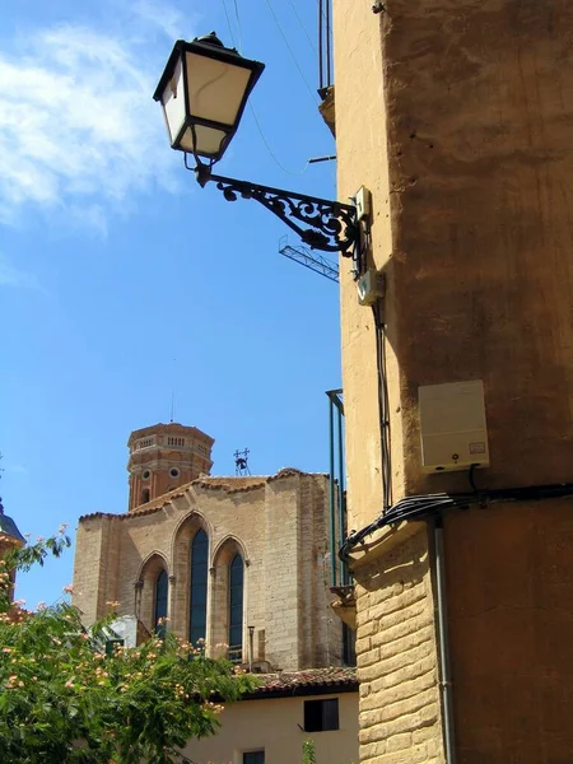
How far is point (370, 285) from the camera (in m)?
5.766
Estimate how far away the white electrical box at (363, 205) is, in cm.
607.8
